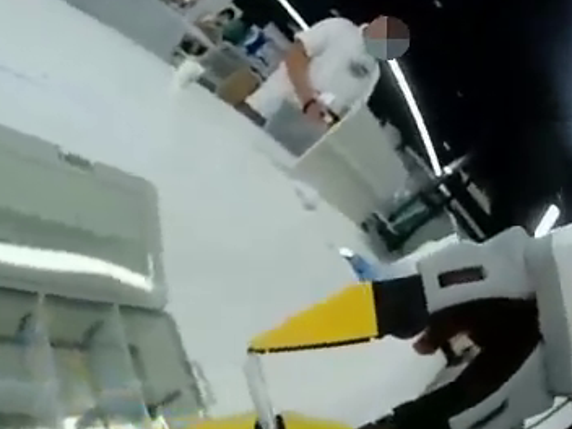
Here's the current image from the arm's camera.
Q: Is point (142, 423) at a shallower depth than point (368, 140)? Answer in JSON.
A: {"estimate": true}
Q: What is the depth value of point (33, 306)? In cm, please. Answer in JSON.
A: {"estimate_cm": 15.3}
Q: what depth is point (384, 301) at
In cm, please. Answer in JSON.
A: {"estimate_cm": 12.1}
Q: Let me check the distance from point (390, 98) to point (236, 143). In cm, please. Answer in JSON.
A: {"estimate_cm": 446.2}
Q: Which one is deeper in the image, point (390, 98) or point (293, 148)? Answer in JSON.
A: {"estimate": "point (390, 98)"}
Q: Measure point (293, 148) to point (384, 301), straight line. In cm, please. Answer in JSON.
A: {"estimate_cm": 154.6}
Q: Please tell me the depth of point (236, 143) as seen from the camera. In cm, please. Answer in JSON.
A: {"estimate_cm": 95.8}
